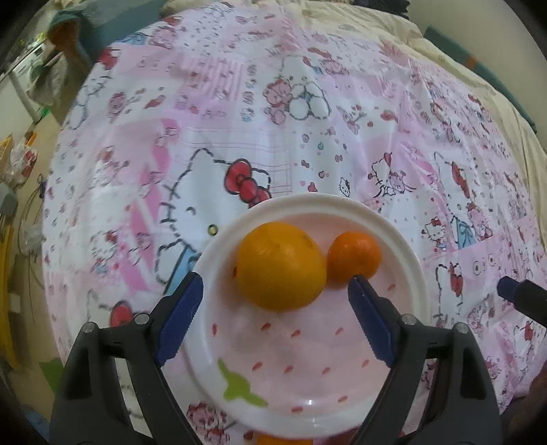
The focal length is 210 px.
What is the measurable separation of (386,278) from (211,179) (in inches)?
7.20

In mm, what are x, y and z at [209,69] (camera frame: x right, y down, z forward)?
(-92, -209, 229)

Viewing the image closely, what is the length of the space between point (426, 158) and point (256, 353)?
301mm

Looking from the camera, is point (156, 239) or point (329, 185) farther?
point (329, 185)

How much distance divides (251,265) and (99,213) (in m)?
0.14

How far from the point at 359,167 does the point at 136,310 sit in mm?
244

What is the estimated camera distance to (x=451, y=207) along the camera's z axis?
203 millimetres

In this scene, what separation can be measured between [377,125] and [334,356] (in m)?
0.27

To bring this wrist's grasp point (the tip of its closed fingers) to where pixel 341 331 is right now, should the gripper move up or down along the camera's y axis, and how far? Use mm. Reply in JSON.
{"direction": "down", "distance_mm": 59}

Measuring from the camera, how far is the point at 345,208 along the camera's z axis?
0.562 ft

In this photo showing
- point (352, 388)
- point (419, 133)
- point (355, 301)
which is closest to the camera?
point (355, 301)

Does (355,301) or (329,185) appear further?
(329,185)

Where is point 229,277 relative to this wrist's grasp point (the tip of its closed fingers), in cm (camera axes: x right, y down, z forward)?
(-3.3, 0.8, 1.8)

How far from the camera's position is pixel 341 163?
19.7 cm

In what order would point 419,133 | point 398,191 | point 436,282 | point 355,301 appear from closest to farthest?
point 355,301
point 436,282
point 398,191
point 419,133

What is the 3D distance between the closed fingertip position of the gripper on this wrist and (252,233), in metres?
0.03

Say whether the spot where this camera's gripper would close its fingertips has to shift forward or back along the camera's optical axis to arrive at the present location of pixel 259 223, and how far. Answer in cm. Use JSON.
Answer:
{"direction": "forward", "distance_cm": 2.8}

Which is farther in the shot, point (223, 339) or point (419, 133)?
point (419, 133)

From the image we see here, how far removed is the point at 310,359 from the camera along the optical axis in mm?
140

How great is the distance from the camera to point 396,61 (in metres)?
0.33

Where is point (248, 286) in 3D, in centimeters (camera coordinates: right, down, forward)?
(-1.6, 4.1, 12.5)

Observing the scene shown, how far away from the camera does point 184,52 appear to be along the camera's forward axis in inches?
8.79

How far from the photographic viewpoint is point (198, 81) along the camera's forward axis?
0.22 meters

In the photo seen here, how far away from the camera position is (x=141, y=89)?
20.1cm

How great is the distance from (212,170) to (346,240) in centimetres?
13.1

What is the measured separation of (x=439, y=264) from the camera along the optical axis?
16.2 centimetres

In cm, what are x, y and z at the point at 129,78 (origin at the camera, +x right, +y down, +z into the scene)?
(-19.8, -19.1, 18.6)
